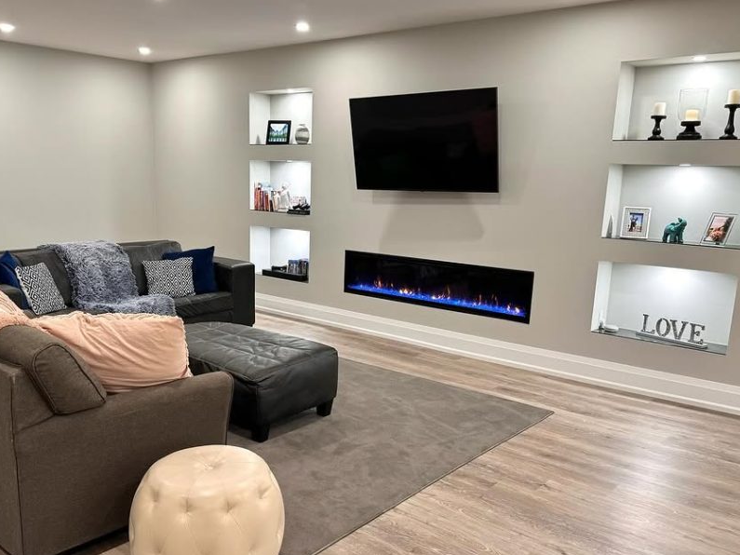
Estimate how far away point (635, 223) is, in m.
4.90
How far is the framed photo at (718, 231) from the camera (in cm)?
450.0
